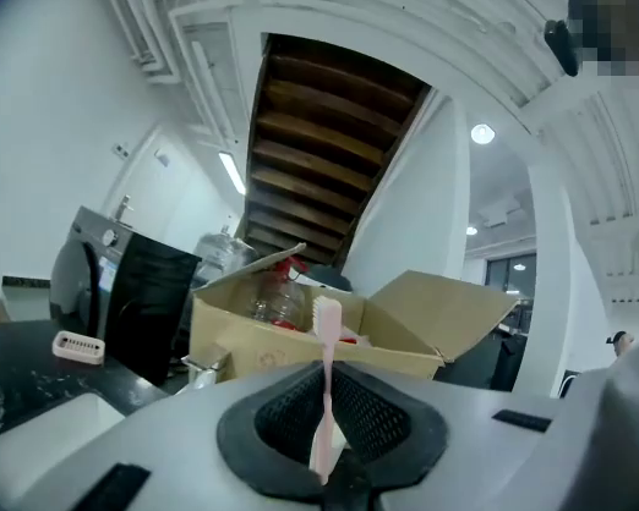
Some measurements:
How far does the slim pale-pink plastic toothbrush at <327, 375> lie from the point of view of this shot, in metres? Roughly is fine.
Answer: 0.1 m
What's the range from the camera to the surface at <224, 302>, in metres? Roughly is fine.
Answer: 0.5 m
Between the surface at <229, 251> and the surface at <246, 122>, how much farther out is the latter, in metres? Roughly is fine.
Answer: 0.4 m
